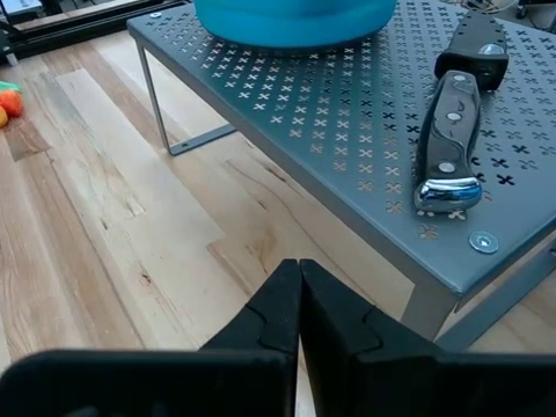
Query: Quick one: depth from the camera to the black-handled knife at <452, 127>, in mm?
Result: 161 mm.
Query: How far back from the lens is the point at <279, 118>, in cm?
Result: 20 cm.
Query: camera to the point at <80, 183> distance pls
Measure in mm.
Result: 371 mm.
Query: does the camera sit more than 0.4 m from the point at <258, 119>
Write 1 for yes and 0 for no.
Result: 0
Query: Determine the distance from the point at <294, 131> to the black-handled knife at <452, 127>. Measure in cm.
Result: 7 cm.
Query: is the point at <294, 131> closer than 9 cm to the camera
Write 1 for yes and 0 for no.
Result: 0
